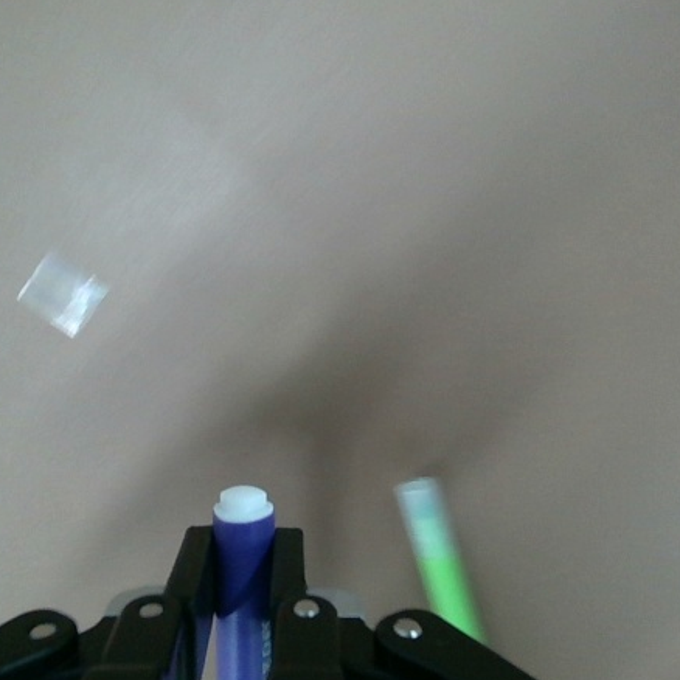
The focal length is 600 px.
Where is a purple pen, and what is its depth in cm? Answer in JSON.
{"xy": [241, 514], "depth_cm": 14.9}
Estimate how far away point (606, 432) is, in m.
0.259
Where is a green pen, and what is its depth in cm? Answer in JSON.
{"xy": [421, 499], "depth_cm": 25.7}
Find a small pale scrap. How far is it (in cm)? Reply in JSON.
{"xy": [59, 291], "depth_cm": 23.6}
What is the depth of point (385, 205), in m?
0.240
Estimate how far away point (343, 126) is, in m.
0.234
